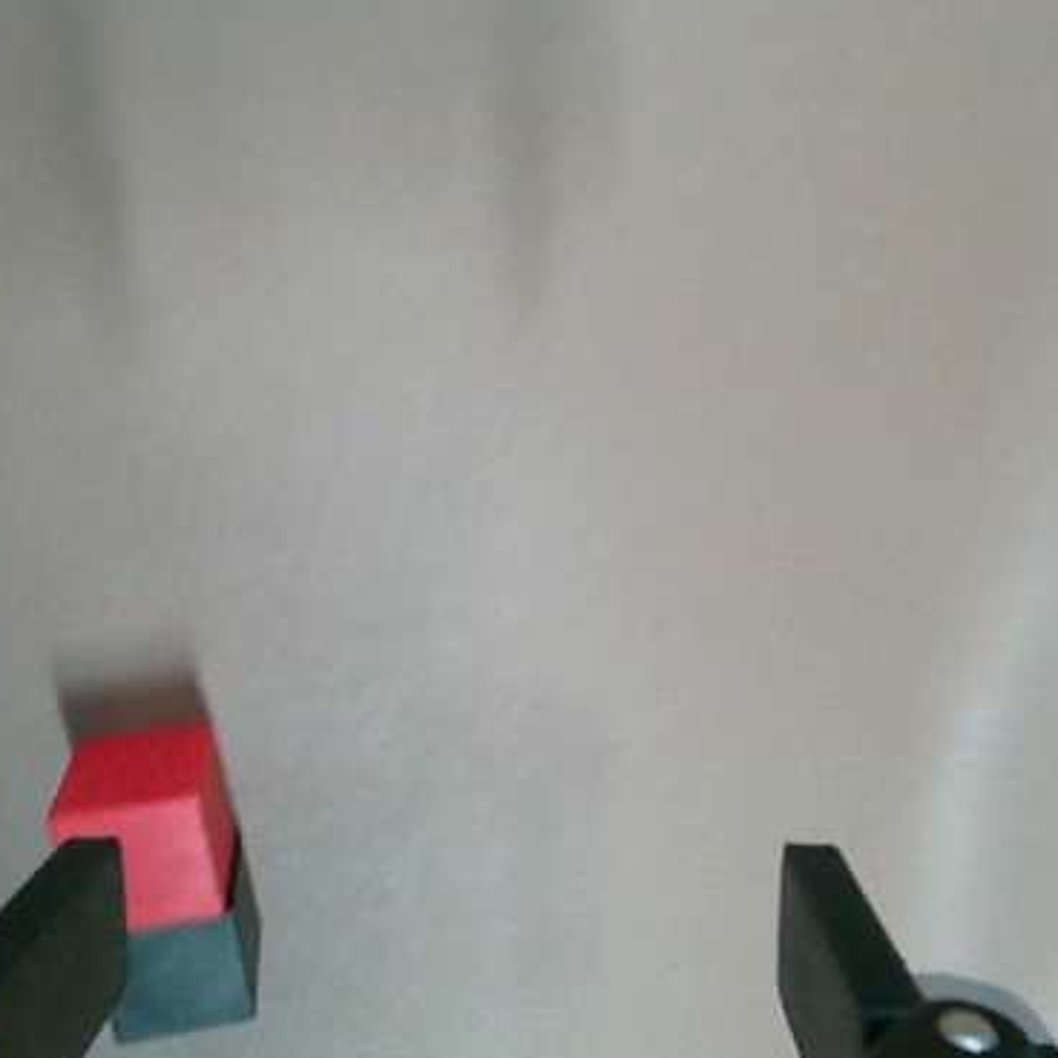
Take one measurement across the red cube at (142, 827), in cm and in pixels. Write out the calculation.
True size ~ 4.6 cm
Edge pixels: (125, 734), (161, 926)
Size in the image = sqrt((161 - 125)**2 + (926 - 734)**2) = 195 px
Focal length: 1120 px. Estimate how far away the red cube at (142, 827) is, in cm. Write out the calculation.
Depth = focal length * true size / size in the image = 1120 * 4.6 / 195 = 26.4 cm
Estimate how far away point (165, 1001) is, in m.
0.261
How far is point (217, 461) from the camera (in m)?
0.256
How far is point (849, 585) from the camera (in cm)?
29.8
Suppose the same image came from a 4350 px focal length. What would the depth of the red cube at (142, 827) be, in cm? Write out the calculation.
Depth = focal length * true size / size in the image = 4350 * 4.6 / 195 = 102.6 cm
